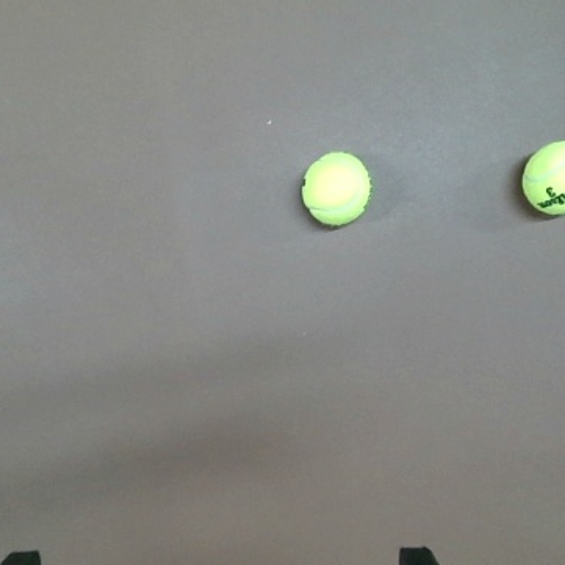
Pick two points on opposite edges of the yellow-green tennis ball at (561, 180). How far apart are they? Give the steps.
Actual span ~ 6.6 cm
Edge pixels: (561, 141), (561, 213)
Span in pixels = 213 - 141 = 72 px
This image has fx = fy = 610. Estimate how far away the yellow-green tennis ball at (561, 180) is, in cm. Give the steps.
Depth = focal length * actual span / span in pixels = 610 * 6.6 / 72 = 55.9 cm
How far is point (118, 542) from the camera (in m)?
0.69
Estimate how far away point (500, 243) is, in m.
0.61
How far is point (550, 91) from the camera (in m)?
0.59
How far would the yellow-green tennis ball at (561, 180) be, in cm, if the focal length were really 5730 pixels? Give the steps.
Depth = focal length * actual span / span in pixels = 5730 * 6.6 / 72 = 525.2 cm
